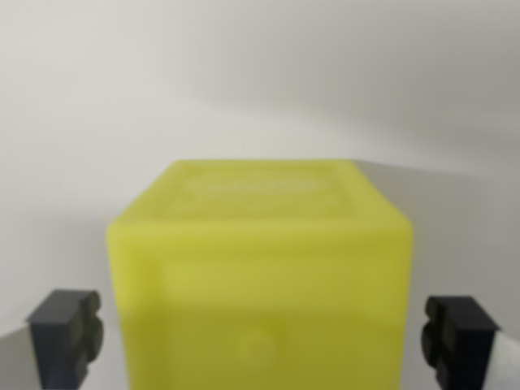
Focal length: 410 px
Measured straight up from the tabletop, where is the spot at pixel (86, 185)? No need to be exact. about 0 mm
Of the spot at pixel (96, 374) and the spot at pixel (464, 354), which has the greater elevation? the spot at pixel (464, 354)
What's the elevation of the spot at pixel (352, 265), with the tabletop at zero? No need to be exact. about 51 mm
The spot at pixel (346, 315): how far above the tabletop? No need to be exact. about 50 mm
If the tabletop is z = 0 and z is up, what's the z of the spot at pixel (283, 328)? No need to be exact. about 51 mm
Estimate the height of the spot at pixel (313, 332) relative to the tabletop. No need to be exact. about 51 mm
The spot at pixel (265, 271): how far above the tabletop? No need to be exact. about 51 mm
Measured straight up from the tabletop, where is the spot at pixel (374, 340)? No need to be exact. about 50 mm
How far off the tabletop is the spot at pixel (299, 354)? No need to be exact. about 51 mm
